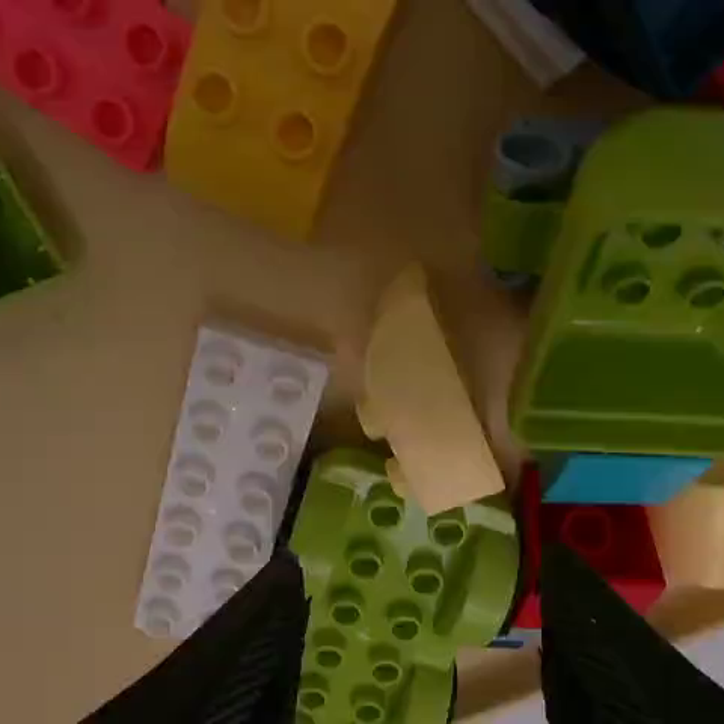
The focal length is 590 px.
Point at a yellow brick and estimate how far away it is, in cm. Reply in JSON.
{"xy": [281, 106], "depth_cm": 11.1}
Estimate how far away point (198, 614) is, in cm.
16.6
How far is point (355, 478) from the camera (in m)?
0.14
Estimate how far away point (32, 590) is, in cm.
17.5
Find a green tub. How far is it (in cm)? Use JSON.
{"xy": [711, 168], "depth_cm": 8.3}
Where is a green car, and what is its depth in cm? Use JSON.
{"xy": [356, 566], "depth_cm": 14.7}
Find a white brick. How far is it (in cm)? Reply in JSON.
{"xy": [230, 483], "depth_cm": 15.2}
